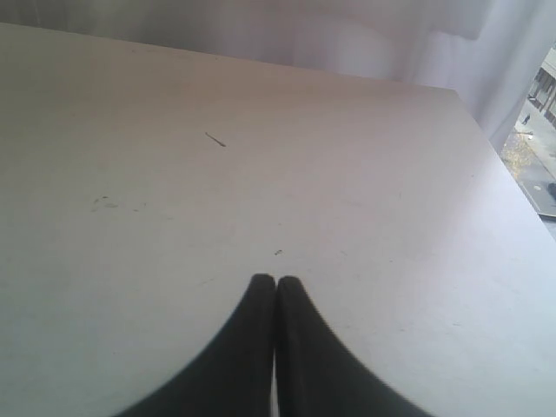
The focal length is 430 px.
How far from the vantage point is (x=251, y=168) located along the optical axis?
1.387 feet

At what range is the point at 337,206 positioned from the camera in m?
0.389

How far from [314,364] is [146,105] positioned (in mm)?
475

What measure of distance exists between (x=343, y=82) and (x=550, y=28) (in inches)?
11.67

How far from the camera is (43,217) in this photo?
337 mm

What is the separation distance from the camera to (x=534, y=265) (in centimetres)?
35.0

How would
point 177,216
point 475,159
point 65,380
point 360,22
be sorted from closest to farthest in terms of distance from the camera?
point 65,380
point 177,216
point 475,159
point 360,22

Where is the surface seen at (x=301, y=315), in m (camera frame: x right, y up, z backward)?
(0.005, -0.028, -0.094)

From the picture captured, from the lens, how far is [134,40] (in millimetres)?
686

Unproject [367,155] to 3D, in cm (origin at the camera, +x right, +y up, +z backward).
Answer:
(9.9, 3.6, -46.8)

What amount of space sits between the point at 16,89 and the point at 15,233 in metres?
0.252

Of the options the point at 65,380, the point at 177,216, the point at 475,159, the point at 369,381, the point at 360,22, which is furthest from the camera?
the point at 360,22

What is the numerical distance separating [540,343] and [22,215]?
38.8 centimetres

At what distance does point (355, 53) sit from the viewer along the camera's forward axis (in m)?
0.662

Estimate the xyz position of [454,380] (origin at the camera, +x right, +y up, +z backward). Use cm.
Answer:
(10.7, -11.7, -26.1)

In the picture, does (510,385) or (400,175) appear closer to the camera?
(510,385)

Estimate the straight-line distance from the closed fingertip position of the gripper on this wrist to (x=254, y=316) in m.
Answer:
0.029

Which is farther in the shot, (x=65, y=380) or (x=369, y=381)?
(x=65, y=380)

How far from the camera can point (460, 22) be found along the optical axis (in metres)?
0.620

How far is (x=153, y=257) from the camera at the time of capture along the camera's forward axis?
316 mm

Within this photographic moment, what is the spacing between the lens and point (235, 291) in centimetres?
29.9

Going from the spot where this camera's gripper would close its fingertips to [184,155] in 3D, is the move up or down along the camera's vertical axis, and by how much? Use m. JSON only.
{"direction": "up", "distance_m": 0.064}

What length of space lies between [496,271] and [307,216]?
0.508ft

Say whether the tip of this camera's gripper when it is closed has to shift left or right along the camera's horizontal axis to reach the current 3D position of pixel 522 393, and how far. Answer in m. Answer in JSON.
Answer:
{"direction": "right", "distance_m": 0.148}

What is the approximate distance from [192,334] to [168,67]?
0.434 metres

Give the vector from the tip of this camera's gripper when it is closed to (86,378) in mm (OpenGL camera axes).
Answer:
(-106, -74, -120)

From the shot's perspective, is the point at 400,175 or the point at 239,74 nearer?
the point at 400,175
